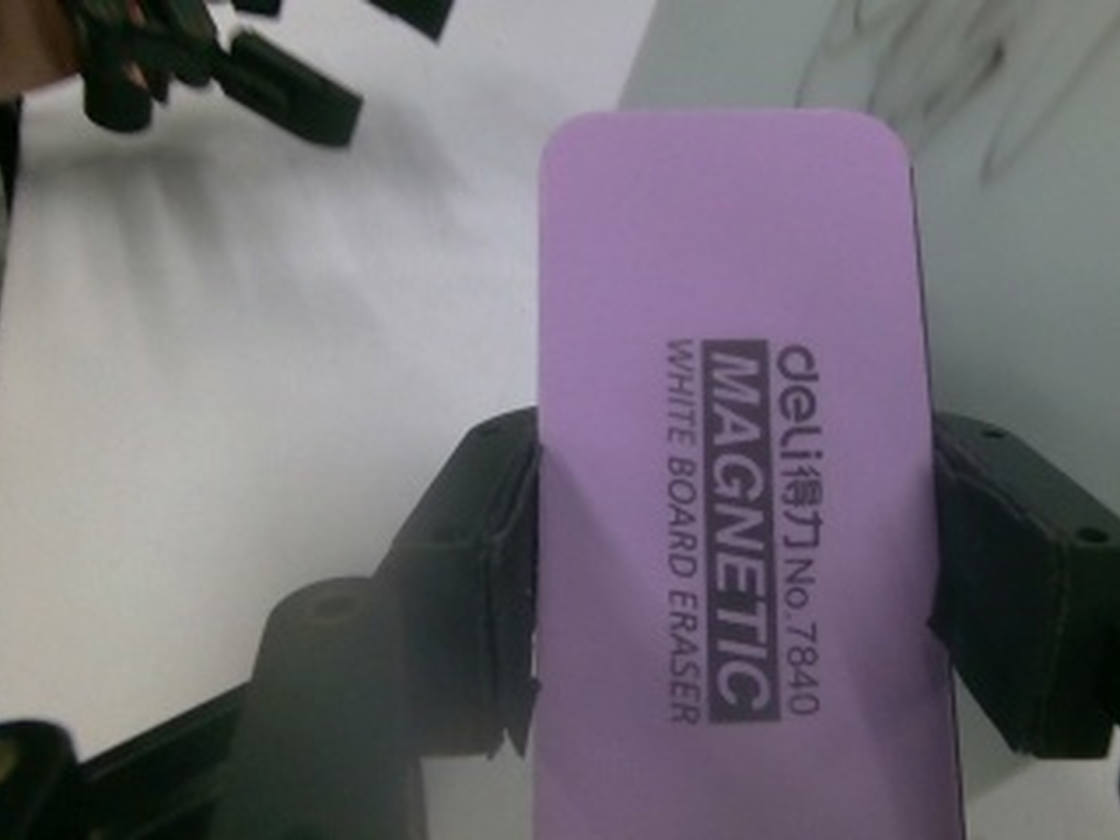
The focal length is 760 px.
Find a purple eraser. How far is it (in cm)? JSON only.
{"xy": [743, 708], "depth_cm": 8.7}
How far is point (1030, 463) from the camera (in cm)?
8.4
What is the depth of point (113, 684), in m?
0.193
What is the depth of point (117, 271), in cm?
28.7
